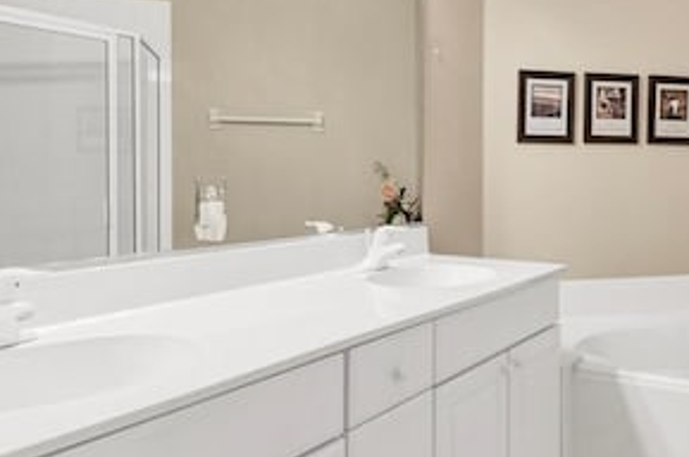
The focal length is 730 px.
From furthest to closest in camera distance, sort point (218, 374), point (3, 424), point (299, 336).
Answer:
point (299, 336), point (218, 374), point (3, 424)

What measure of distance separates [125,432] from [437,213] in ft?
5.78

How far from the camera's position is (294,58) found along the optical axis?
201 centimetres

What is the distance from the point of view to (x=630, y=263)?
2908 millimetres

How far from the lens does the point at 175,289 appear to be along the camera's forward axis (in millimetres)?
1691

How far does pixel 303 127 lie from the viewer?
80.9 inches

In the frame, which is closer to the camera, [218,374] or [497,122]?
[218,374]

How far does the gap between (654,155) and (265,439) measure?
91.9 inches

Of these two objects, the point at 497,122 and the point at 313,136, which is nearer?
the point at 313,136

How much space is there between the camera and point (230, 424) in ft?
3.58

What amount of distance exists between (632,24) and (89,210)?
2271mm

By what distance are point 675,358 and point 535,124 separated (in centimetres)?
107

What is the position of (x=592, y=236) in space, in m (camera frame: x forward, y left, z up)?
(2.88, -1.02, -0.03)

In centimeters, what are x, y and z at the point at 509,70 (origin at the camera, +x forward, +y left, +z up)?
(281, -66, 64)

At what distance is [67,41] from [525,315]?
50.0 inches

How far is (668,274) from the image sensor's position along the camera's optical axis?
292cm

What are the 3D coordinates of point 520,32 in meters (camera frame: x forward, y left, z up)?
(2.80, -0.71, 0.79)

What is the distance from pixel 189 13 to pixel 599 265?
1934 millimetres

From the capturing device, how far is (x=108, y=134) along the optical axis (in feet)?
5.24

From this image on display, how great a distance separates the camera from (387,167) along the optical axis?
7.69 ft

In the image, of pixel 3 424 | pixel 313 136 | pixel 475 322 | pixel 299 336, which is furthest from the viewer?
pixel 313 136

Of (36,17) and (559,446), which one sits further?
(559,446)

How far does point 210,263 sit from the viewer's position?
1781 mm
